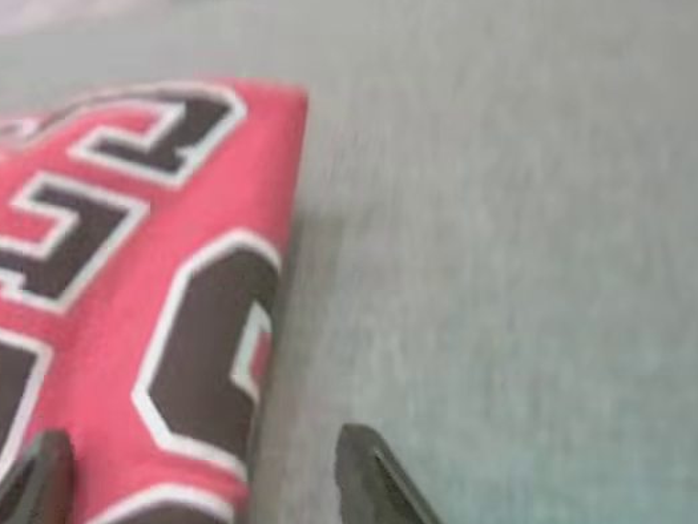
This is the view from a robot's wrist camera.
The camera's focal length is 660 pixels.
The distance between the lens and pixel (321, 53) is 208 mm.
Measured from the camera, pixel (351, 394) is 112 mm away.
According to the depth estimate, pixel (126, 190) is 123 mm from the camera.
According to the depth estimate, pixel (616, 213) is 139 mm from the camera.
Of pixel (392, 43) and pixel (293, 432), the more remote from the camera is pixel (392, 43).
